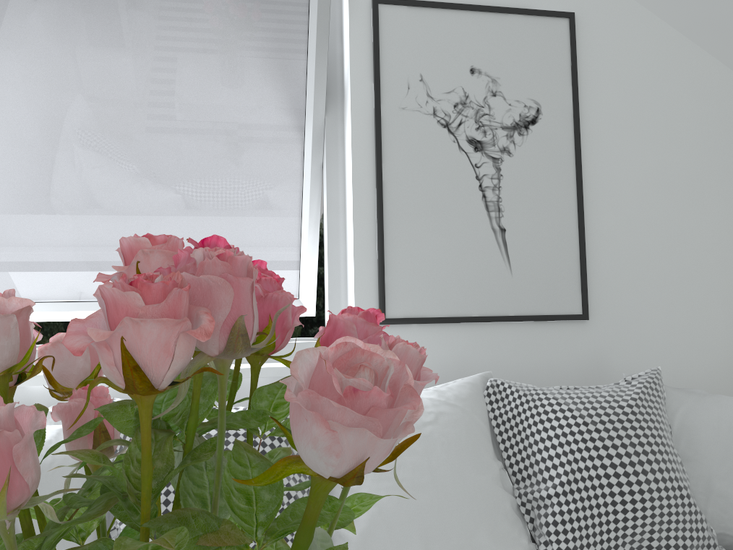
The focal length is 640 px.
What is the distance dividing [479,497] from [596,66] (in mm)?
1567

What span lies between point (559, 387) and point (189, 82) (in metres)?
1.50

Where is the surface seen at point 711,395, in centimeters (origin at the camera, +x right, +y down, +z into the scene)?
(97, 34, 179)

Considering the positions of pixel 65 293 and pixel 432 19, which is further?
pixel 65 293

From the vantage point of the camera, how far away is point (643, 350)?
7.23 feet

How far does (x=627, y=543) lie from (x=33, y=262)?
2056 millimetres

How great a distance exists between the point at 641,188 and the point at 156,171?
1689 millimetres

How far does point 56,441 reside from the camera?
1.48m

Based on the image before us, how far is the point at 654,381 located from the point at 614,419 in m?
0.23

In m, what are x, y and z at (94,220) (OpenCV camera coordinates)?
(-0.95, -0.19, 2.24)

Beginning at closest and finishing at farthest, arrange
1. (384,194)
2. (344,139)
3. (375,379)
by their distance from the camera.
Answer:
(375,379) < (384,194) < (344,139)

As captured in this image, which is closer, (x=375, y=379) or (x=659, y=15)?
(x=375, y=379)

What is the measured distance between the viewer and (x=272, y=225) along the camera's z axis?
236 cm

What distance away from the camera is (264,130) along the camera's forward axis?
221 centimetres

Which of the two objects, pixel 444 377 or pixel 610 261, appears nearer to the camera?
pixel 444 377

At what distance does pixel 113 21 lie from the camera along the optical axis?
6.50 feet

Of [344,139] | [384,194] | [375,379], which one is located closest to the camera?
[375,379]

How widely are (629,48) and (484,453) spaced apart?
1.58 meters

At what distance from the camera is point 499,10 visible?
2179 millimetres

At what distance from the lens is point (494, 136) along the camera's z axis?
2.15 meters

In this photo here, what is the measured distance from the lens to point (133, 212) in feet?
7.39

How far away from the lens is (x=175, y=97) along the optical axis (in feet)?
6.93

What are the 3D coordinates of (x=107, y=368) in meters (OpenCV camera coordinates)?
(-0.12, 0.04, 0.31)
